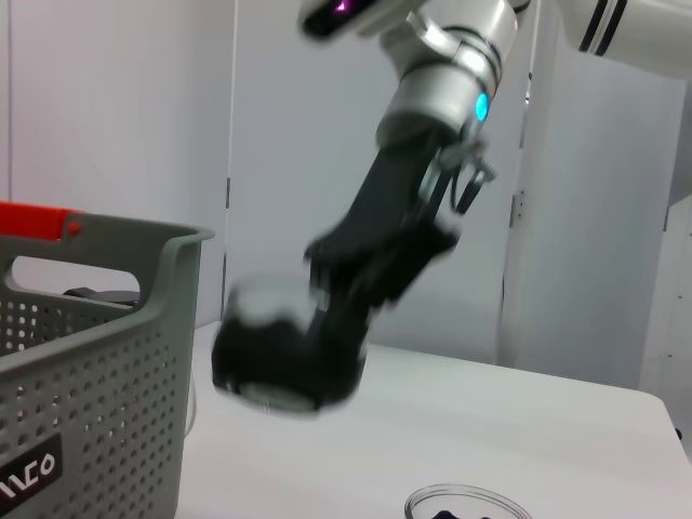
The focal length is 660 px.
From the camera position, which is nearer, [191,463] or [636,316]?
[191,463]

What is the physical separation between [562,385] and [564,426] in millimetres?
139

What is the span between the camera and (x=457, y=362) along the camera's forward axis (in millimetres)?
853

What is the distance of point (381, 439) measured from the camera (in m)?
0.596

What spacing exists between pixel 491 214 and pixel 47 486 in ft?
2.221

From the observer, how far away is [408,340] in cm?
91.3

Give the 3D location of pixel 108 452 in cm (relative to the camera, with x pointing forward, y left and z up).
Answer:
(33.4, 11.6, -9.5)

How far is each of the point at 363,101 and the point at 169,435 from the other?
0.595 m

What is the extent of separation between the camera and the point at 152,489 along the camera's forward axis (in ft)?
1.259

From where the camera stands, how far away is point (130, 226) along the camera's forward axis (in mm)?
447

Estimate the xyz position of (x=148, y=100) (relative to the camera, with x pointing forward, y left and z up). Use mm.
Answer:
(742, 213, 183)

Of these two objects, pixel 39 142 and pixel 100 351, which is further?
pixel 39 142

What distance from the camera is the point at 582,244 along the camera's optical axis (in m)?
0.916

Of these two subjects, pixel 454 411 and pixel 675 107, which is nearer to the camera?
pixel 454 411

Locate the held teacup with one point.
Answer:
[284, 356]

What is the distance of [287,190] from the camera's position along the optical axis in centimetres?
92.7

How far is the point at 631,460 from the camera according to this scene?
1.958 feet

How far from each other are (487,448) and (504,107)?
444 mm
